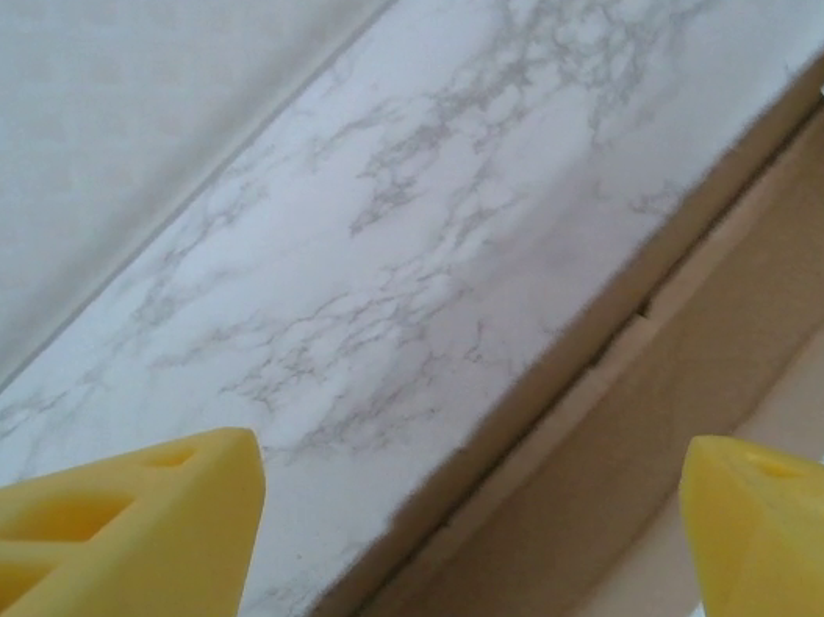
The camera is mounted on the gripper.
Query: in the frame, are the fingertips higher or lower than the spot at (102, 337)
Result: In the frame, the fingertips appear lower than the spot at (102, 337).
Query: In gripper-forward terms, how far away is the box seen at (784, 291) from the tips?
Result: Close to 0.102 metres.
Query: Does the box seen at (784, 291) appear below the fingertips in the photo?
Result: No.
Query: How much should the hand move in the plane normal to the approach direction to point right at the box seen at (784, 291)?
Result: Move 0.100 metres right and 0.029 metres down.
